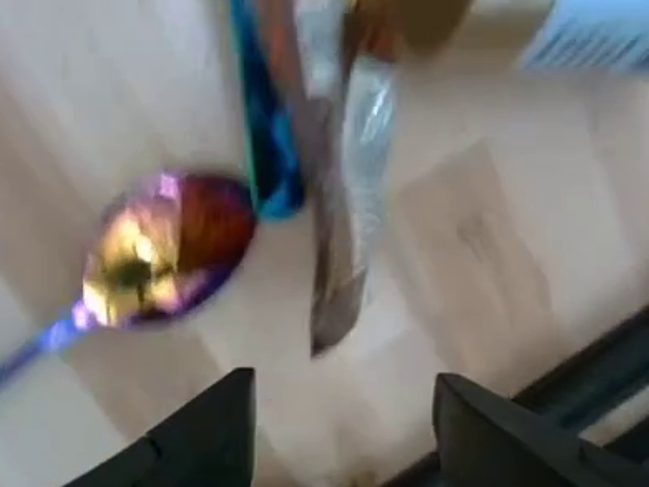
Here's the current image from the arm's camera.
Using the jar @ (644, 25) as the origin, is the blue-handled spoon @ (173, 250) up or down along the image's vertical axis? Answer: Down.
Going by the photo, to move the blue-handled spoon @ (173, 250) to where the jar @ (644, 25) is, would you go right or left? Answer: Right.
